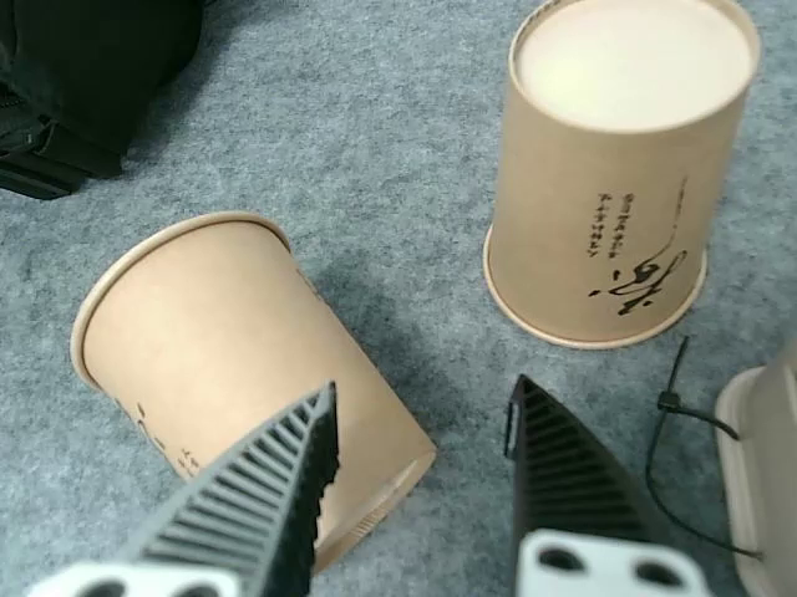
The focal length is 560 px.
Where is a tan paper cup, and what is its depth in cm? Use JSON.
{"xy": [206, 332], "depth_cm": 15.0}
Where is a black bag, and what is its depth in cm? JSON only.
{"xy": [84, 62], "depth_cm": 25.2}
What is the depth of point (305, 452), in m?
0.10
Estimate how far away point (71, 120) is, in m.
0.25
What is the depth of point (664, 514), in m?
0.17
